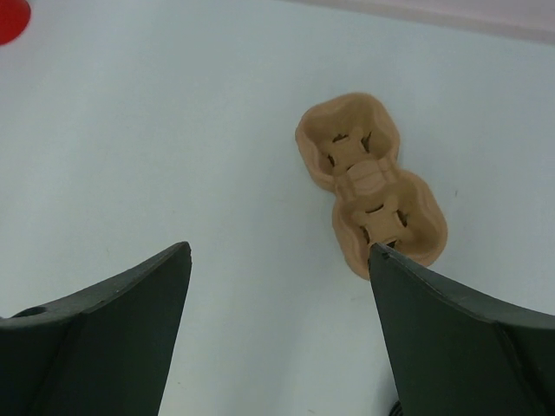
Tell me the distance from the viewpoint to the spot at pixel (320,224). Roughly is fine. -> 17 inches.
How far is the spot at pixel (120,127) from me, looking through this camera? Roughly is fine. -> 20 inches.
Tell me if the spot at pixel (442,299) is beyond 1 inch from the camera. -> Yes.
